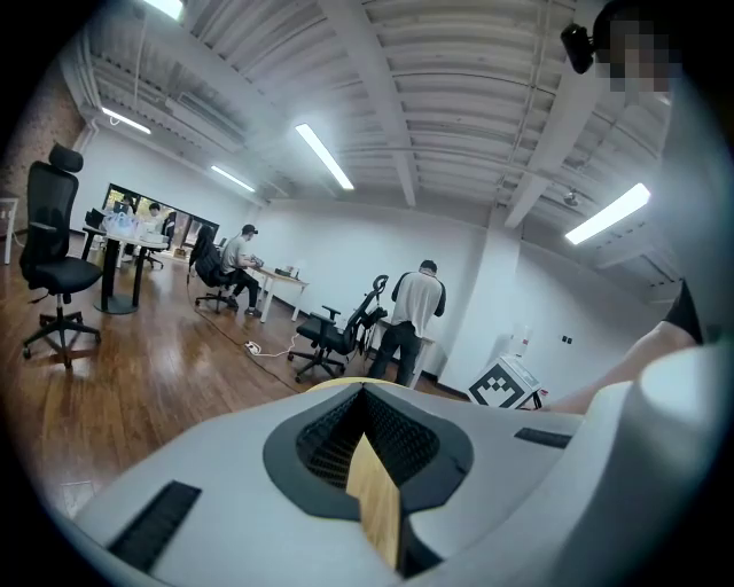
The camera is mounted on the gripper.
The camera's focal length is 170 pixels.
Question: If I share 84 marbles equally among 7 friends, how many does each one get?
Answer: Each friend gets 12 marbles.

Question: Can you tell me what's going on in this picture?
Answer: A fisheye view over a pale gripper shows a bright office with a wooden floor, desks, black swivel chairs and several people.

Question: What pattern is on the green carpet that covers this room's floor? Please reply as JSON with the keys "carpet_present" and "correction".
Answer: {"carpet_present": false, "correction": "The floor is shiny brown wood, not green carpet."}

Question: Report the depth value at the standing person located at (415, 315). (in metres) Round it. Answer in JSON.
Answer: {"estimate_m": 1.6}

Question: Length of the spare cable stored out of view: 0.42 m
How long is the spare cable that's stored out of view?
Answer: 0.42 m

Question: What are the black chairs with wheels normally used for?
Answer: Sitting at a desk

